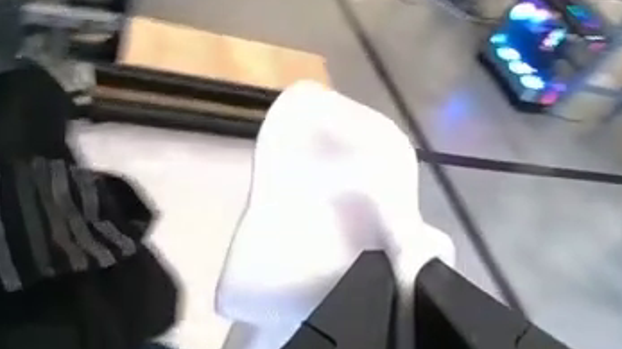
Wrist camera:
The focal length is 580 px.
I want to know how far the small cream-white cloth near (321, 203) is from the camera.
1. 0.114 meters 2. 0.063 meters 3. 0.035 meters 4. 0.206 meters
1
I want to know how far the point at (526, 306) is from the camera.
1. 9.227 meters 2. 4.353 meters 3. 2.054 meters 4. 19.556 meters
3
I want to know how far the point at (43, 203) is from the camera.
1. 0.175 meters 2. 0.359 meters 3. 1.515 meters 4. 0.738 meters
2
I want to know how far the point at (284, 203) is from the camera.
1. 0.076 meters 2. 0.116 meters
2
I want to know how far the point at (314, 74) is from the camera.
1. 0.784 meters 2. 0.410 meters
1
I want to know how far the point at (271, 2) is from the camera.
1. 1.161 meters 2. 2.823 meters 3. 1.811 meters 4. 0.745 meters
2
